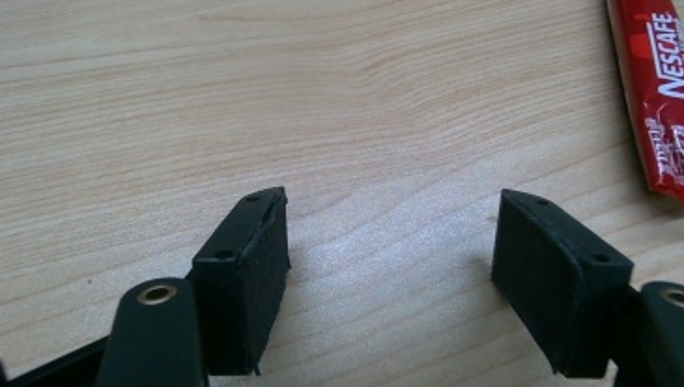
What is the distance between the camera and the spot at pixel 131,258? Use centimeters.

The spot at pixel 131,258 sits about 11.1 centimeters away.

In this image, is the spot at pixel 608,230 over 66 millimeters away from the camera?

yes

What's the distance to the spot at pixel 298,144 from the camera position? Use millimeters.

The spot at pixel 298,144 sits about 130 millimeters away.

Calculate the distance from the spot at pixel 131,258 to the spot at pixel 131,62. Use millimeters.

They're about 79 millimeters apart.

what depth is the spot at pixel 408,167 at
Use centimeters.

12.5 centimeters.

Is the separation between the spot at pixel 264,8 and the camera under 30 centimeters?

yes

